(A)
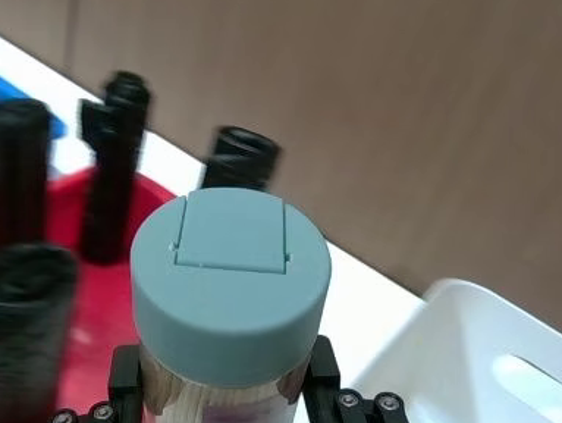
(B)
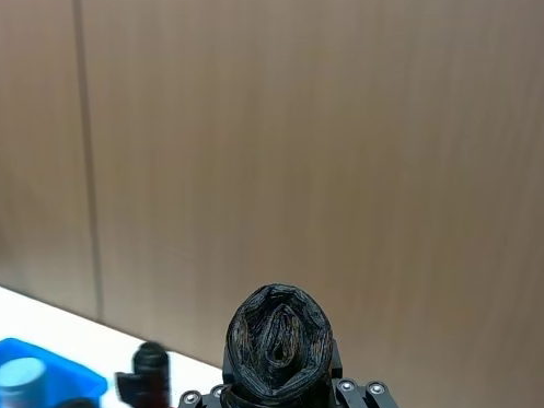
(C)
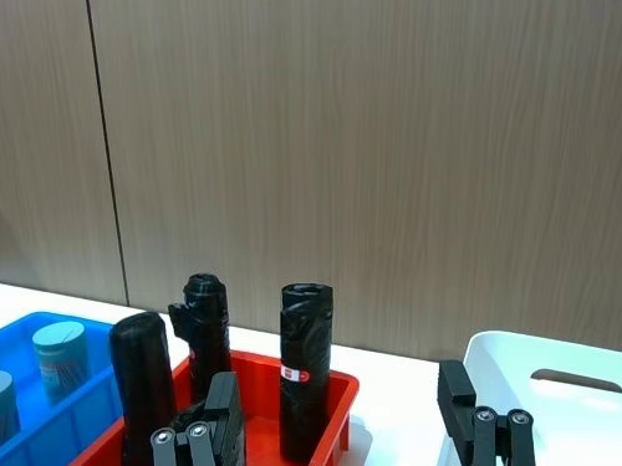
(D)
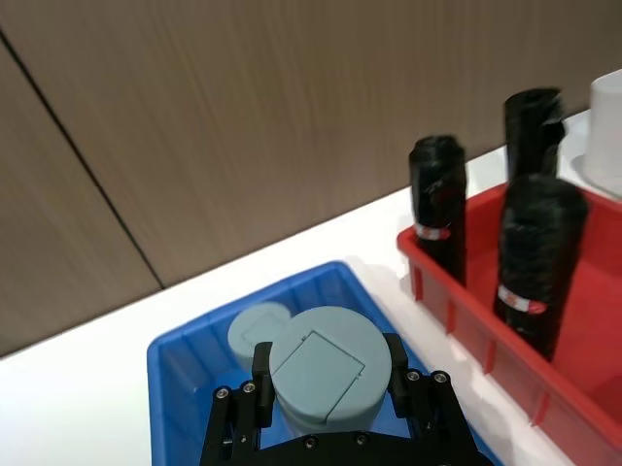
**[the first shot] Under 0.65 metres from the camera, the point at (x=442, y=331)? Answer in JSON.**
{"value": true}

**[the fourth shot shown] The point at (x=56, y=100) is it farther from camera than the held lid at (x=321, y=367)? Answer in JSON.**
{"value": true}

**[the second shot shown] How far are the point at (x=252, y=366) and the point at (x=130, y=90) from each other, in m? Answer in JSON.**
{"value_m": 0.508}

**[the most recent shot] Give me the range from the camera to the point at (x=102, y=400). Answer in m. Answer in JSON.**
{"value_m": 0.360}

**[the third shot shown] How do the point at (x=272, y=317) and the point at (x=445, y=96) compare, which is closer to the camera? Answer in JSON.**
{"value": "point at (x=445, y=96)"}

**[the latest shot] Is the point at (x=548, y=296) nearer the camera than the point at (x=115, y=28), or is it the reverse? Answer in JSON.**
{"value": "point at (x=548, y=296)"}

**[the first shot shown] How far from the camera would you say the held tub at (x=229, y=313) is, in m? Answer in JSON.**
{"value_m": 0.121}

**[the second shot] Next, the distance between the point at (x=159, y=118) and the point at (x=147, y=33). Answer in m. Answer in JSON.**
{"value_m": 0.102}

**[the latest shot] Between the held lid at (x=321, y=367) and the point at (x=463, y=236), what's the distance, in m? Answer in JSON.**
{"value_m": 0.202}

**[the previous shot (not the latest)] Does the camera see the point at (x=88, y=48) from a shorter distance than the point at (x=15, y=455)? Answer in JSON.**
{"value": false}

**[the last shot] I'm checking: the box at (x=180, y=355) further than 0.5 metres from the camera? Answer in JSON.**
{"value": false}

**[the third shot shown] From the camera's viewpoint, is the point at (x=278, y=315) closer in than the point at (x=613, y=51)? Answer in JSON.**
{"value": false}

